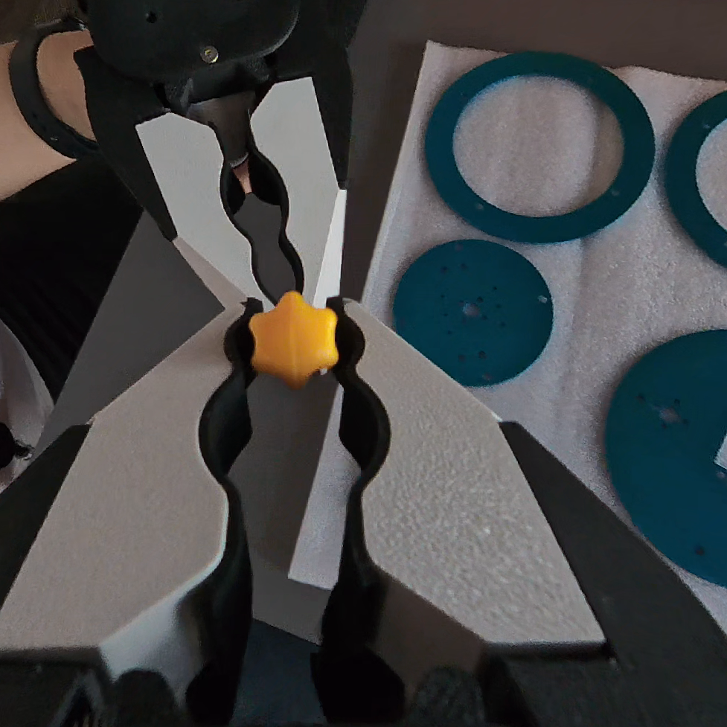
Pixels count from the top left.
Estimate how far from the lens pixel (146, 284) is. Measure in m. -> about 0.329 meters
Which is the more faraway one, pixel (549, 661) or pixel (220, 347)? -> pixel (220, 347)
Do you think pixel (719, 669) or pixel (287, 512) is closer to the camera? -> pixel (719, 669)
what is distance of pixel (253, 600) to the camera
Measure in m. -> about 0.284 meters
